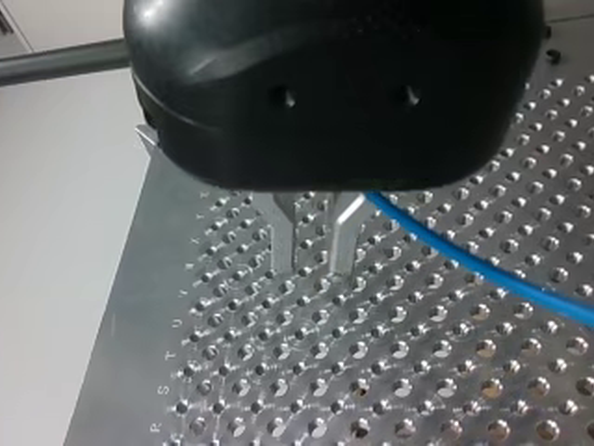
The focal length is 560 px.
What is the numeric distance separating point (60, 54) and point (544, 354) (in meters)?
0.54

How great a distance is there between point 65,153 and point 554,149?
1461mm

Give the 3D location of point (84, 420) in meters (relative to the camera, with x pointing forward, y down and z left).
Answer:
(0.290, 0.104, 0.112)

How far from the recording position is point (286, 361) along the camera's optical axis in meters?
0.29

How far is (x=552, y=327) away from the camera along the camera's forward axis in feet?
0.91

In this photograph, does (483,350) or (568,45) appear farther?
(568,45)

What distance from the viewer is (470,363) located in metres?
0.27

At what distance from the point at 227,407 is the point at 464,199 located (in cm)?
17.9

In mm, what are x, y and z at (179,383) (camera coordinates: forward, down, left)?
(294, 85, 62)

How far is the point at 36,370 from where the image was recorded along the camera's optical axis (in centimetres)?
111.8

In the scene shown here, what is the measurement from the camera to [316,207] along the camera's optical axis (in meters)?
0.35

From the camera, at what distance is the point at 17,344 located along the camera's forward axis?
1.17 metres

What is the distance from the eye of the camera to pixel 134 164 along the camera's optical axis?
147.0cm

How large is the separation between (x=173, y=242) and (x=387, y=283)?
0.14m

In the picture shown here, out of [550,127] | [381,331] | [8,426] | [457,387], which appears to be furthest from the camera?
[8,426]

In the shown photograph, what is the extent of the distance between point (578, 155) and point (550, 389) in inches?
5.86

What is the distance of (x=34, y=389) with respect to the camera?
1.09 metres

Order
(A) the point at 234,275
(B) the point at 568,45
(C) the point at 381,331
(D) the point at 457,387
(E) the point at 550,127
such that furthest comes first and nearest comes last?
(B) the point at 568,45 → (E) the point at 550,127 → (A) the point at 234,275 → (C) the point at 381,331 → (D) the point at 457,387

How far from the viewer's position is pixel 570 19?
42.1 centimetres

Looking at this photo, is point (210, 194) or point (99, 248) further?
point (99, 248)

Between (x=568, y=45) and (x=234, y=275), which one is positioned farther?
(x=568, y=45)

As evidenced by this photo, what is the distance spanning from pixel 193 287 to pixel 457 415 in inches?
6.33

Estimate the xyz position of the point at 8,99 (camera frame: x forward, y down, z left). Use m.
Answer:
(1.796, -0.399, 0.932)
